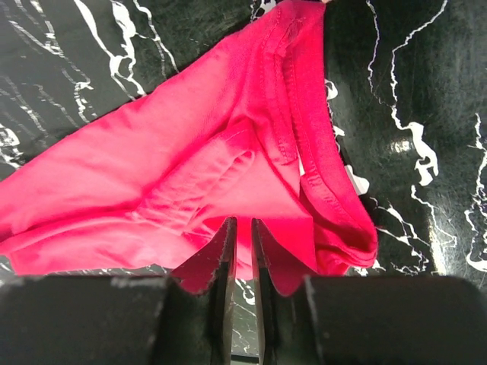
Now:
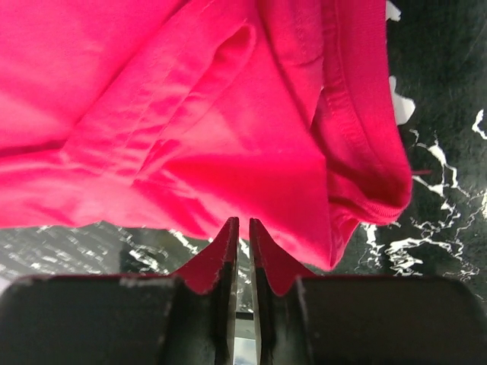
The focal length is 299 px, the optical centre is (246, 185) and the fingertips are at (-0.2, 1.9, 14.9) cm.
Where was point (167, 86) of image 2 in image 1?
[207, 173]
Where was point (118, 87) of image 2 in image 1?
[176, 173]
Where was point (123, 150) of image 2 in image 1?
[177, 212]
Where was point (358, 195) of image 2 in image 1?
[342, 244]
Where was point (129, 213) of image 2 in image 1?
[175, 257]
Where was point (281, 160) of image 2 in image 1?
[282, 218]
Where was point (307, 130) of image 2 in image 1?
[295, 200]
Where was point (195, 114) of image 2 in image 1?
[224, 189]
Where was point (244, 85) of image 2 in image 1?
[253, 173]
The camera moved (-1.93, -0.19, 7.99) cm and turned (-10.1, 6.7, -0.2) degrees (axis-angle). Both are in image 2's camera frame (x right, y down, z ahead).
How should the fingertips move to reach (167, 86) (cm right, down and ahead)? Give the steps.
Match in image 1: (207, 173)
Lens distortion: small
Corrected for the turn = (207, 173) rotated by (10.1, -6.7, 0.2) degrees = (169, 118)
Shift in y = 118 - 86 = 32 px
Pixels from centre = 118 - 185 = -67 px
Depth = (focal length * move down - pixels from centre * move ahead) / shift = (299 * (-0.19) - (-67) * 7.99) / 32 = (-56.81 - (-535.33)) / 32 = 478.52 / 32 = 15.0 cm
Right of the camera = (x - centre x) * depth / focal length = (167 - 246) * 15.0 / 299 = -4.0 cm
Down from the camera = (y - centre y) * depth / focal length = (86 - 185) * 15.0 / 299 = -5.0 cm
From the fingertips = (right, down, depth) - fingertips = (-4.0, -5.0, 15.0) - (-0.2, 1.9, 14.9) = (-3.8, -6.9, 0.1) cm
Would closing now pinch that exact spot? no
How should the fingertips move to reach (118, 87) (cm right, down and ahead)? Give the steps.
Match in image 1: (176, 173)
Lens distortion: small, but the shift is too small to rely on once the turn is undone
Depth by eye ~ 15.5 cm
Right of the camera = (x - centre x) * depth / focal length = (118 - 246) * 15.5 / 299 = -6.6 cm
Down from the camera = (y - centre y) * depth / focal length = (87 - 185) * 15.5 / 299 = -5.1 cm
From the fingertips = (right, down, depth) - fingertips = (-6.6, -5.1, 15.5) - (-0.2, 1.9, 14.9) = (-6.4, -7.0, 0.6) cm
Would closing now pinch that exact spot? no
